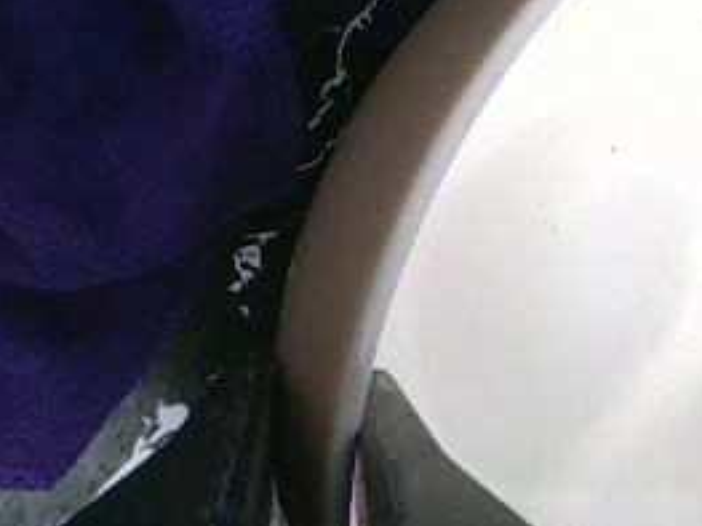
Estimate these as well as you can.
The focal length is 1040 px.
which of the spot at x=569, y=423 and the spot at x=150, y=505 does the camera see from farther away The spot at x=569, y=423
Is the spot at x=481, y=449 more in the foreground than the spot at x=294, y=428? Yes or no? No
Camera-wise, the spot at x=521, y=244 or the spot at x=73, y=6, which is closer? The spot at x=73, y=6
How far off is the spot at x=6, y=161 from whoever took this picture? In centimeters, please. Around 15.6 centimeters
